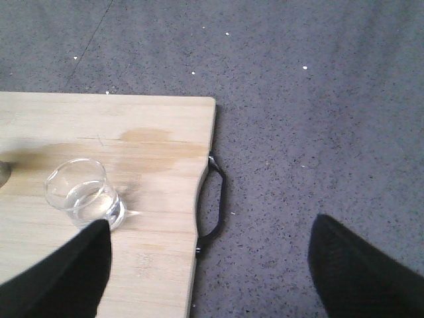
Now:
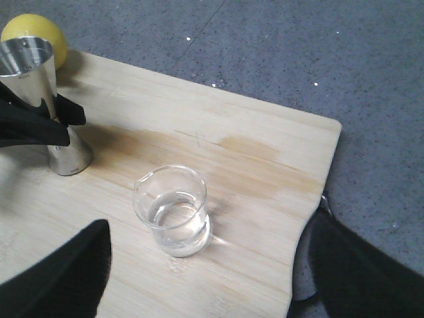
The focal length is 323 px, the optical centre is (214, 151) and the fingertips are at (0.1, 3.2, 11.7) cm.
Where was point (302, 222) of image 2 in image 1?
[197, 179]
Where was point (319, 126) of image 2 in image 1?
[198, 105]
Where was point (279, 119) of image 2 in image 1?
[166, 107]
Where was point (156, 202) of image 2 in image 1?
[70, 197]
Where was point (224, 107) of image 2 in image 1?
[118, 108]
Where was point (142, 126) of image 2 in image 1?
[46, 142]
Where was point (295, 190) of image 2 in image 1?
[188, 157]
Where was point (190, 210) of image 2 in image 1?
[103, 196]
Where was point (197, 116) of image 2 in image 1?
[95, 121]
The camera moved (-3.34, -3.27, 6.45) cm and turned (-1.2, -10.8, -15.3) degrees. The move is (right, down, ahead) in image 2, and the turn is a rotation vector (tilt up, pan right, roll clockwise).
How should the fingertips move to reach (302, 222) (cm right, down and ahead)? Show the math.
In image 1: (197, 179)
Lens distortion: small
Corrected for the turn = (197, 179) rotated by (1.2, 10.8, 15.3) degrees = (251, 175)
Parallax in x = 251 - 302 = -51 px
Pixels from centre = 251 - 214 = 37 px
Depth = (focal length * move right - pixels from centre * move ahead) / parallax = (323 * (-3.34) - 37 * 6.45) / (-51) = (-1078.82 - 238.65) / (-51) = -1317.47 / (-51) = 25.8 cm
Right of the camera = (x - centre x) * depth / focal length = (302 - 214) * 25.8 / 323 = 7.0 cm
Down from the camera = (y - centre y) * depth / focal length = (222 - 151) * 25.8 / 323 = 5.7 cm
From the fingertips = (right, down, depth) - fingertips = (7.0, 5.7, 25.8) - (0.1, 3.2, 11.7) = (6.9, 2.5, 14.1) cm
Would the fingertips close on that exact spot? no
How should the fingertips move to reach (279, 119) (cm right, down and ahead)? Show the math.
In image 1: (166, 107)
Lens distortion: small
Corrected for the turn = (166, 107) rotated by (1.2, 10.8, 15.3) degrees = (241, 97)
Parallax in x = 241 - 279 = -38 px
Pixels from centre = 241 - 214 = 27 px
Depth = (focal length * move right - pixels from centre * move ahead) / parallax = (323 * (-3.34) - 27 * 6.45) / (-38) = (-1078.82 - 174.15) / (-38) = -1252.97 / (-38) = 33.0 cm
Right of the camera = (x - centre x) * depth / focal length = (279 - 214) * 33.0 / 323 = 6.6 cm
Down from the camera = (y - centre y) * depth / focal length = (119 - 151) * 33.0 / 323 = -3.3 cm
From the fingertips = (right, down, depth) - fingertips = (6.6, -3.3, 33.0) - (0.1, 3.2, 11.7) = (6.5, -6.5, 21.3) cm
Would the fingertips close on that exact spot? no
